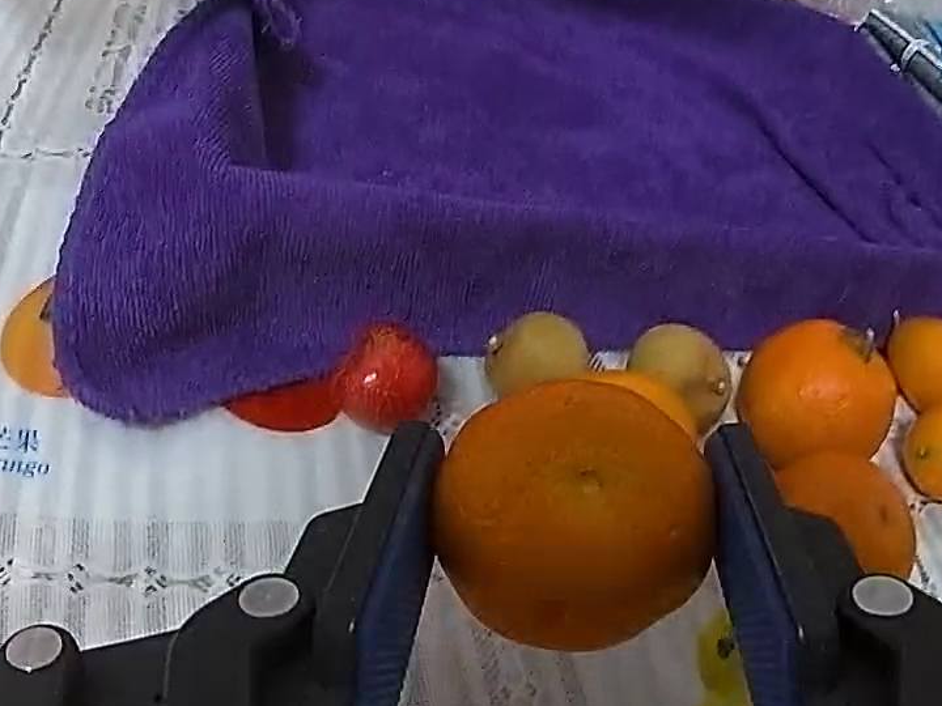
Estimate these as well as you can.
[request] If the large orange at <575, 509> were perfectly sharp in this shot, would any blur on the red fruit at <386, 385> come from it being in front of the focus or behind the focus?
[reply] Behind the focus
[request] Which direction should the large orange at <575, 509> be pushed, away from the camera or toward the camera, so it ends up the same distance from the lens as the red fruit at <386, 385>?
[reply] Away from the camera
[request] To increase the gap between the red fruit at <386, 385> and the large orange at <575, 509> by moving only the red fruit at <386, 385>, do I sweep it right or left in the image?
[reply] Left
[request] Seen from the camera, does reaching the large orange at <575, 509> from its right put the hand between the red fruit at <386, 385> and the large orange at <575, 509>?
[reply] No
